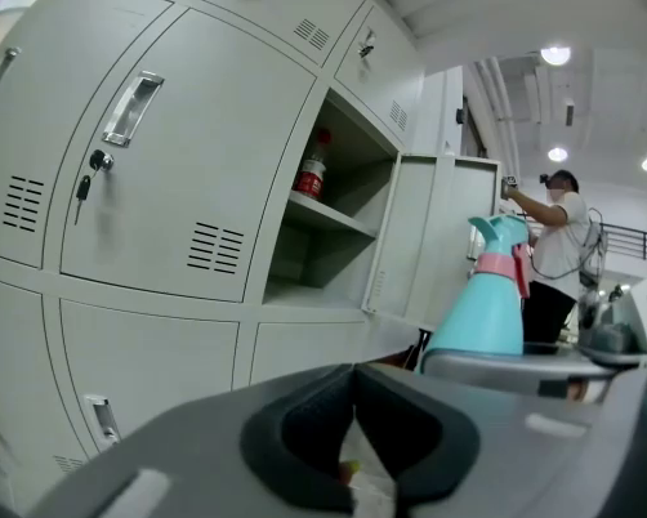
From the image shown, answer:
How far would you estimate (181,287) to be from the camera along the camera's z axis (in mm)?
232

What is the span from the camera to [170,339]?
0.745ft

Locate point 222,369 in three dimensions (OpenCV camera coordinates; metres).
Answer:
(-0.165, 0.173, 0.271)

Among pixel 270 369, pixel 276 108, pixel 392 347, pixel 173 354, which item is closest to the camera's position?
pixel 173 354

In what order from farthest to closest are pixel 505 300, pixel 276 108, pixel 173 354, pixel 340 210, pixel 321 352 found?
pixel 340 210, pixel 321 352, pixel 276 108, pixel 173 354, pixel 505 300

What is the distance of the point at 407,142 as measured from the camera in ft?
1.508

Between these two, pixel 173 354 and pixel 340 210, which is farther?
pixel 340 210

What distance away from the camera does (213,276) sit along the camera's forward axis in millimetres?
256

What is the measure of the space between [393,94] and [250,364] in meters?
0.688

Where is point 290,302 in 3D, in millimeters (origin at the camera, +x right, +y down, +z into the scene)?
(-63, 82, 366)

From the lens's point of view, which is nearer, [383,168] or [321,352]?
[321,352]

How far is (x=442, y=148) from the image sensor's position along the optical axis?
1.438 m

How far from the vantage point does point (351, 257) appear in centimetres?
57.7

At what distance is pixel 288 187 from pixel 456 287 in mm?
378

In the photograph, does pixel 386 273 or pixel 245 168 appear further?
pixel 386 273

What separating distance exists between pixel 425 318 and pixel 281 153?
41.5cm

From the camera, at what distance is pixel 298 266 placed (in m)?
0.773

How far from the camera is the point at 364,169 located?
0.611 metres

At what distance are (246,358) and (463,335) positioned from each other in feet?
1.032

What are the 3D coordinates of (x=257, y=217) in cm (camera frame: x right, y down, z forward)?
(-9.8, -6.2, 28.1)

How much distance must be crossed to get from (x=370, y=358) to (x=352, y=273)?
96.4 centimetres

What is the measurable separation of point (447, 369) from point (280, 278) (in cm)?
62.7

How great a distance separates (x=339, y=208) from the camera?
26.50 inches
